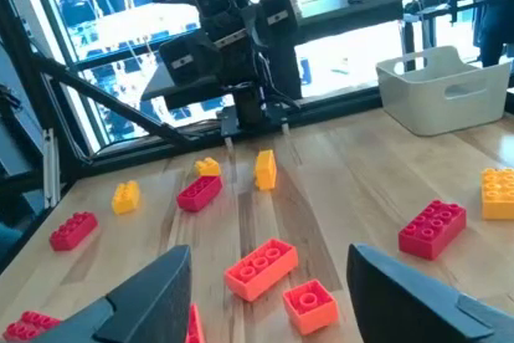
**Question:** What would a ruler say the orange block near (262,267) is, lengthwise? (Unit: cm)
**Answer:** 6.8 cm end to end.

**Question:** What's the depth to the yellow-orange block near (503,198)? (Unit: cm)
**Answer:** Maybe 37.1 cm.

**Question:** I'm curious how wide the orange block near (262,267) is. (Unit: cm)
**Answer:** 3.5 cm

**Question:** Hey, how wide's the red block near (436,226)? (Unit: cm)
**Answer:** It measures about 3.5 cm.

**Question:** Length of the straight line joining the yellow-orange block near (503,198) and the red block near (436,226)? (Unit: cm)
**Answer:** 7.6 cm

